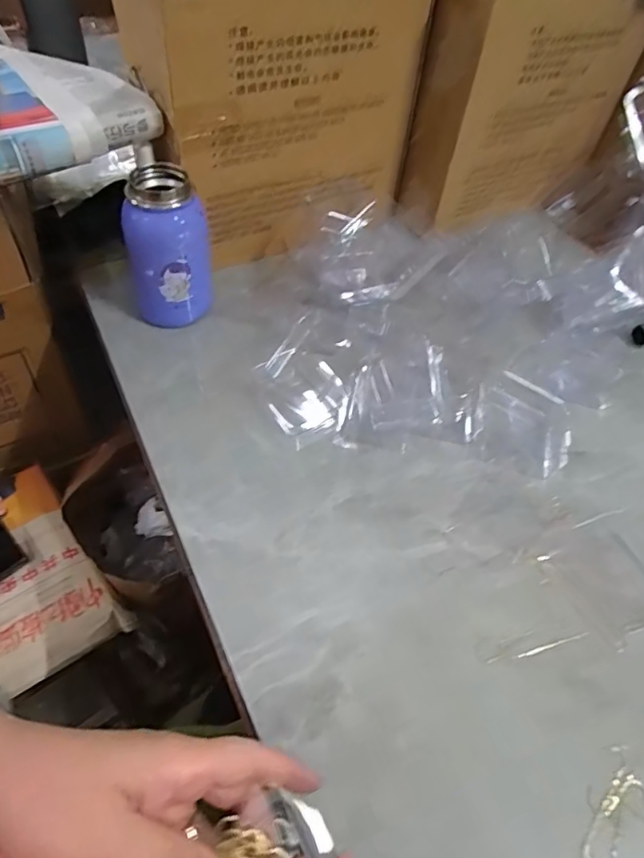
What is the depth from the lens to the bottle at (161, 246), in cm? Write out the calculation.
Edges: (150, 163), (183, 328)
Actual span across the line of sight ≈ 15.6 cm
Span in pixels = √((183 - 150)² + (328 - 163)²) = 168 px
Focal length ≈ 540 px
Depth = focal length · actual span / span in pixels = 540 · 15.6 / 168 = 50.1 cm
